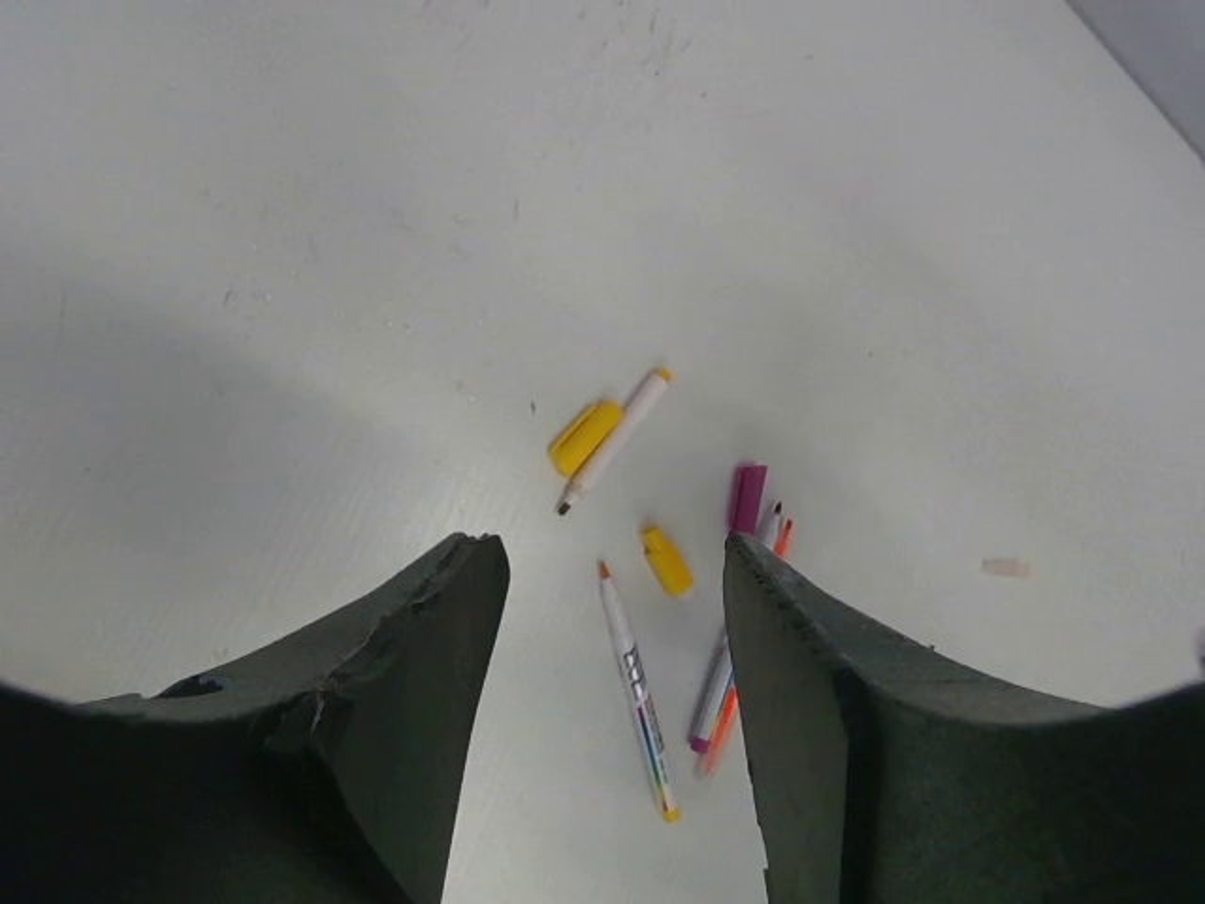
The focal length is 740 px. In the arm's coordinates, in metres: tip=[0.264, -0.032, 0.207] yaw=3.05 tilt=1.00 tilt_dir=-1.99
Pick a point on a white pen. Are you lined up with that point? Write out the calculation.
White pen: pixel (654, 385)
Spot straight below the gripper: (413, 517)
Error right in the picture ≈ 0.114 m
Error up in the picture ≈ 0.064 m
Picture right, in the arm's axes = (cos(yaw), sin(yaw)) = (cos(3.05), sin(3.05)) = (-0.996, 0.091)
Picture up, in the arm's axes = (-sin(yaw), cos(yaw)) = (-0.091, -0.996)
Move = error right × picture right + error up × picture up = 0.114 × (-0.996, 0.091) + 0.064 × (-0.091, -0.996) = (-0.119, -0.053) m
Target = tip + move = (0.264, -0.032) + (-0.119, -0.053) = (0.145, -0.085) m
Length of the move = √((-0.119)² + (-0.053)²) = 0.130 m
Lined up (within 0.02 m)? 0.130 ≥ 0.02, so no
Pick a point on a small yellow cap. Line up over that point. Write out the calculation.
Small yellow cap: pixel (667, 564)
Spot straight below the gripper: (413, 517)
Error right in the picture ≈ 0.120 m
Error up in the picture ≈ -0.023 m
Picture right, in the arm's axes = (cos(yaw), sin(yaw)) = (cos(3.05), sin(3.05)) = (-0.996, 0.091)
Picture up, in the arm's axes = (-sin(yaw), cos(yaw)) = (-0.091, -0.996)
Move = error right × picture right + error up × picture up = 0.120 × (-0.996, 0.091) + (-0.023) × (-0.091, -0.996) = (-0.117, 0.034) m
Target = tip + move = (0.264, -0.032) + (-0.117, 0.034) = (0.147, 0.002) m
Length of the move = √((-0.117)² + 0.034²) = 0.122 m
Lined up to begin with (within 0.02 m)? 0.122 ≥ 0.02, so no
